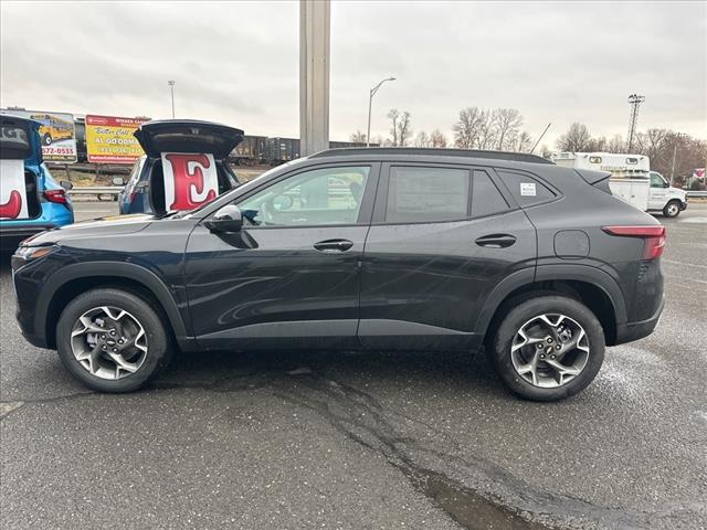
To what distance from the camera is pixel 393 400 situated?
127 inches

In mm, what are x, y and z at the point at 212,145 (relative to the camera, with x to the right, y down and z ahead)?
(-1959, -1667, 6426)

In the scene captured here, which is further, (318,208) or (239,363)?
(239,363)

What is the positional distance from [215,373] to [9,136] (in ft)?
15.8

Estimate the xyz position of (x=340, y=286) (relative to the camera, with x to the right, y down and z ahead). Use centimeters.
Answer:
(-9, 14, 310)

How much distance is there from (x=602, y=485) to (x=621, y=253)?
147 centimetres

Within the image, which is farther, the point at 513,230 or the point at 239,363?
the point at 239,363

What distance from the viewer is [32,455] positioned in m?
2.58

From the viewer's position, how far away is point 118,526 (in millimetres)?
2094

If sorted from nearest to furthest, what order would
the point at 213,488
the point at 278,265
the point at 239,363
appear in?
the point at 213,488
the point at 278,265
the point at 239,363

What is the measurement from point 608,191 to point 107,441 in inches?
143

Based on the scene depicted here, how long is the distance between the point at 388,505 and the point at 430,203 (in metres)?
1.88

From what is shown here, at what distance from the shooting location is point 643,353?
13.8ft

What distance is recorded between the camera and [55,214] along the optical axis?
246 inches

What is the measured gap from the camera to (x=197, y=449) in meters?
2.66

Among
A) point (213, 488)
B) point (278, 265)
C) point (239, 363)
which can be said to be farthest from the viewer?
point (239, 363)

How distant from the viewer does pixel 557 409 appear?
3.19 metres

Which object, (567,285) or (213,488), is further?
(567,285)

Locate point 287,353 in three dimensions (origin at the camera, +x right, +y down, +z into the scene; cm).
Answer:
(-57, 77, 398)

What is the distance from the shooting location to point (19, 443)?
269 centimetres

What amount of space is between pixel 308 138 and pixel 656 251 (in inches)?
300

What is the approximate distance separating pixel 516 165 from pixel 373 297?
1388 mm

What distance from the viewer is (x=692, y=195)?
3316 centimetres
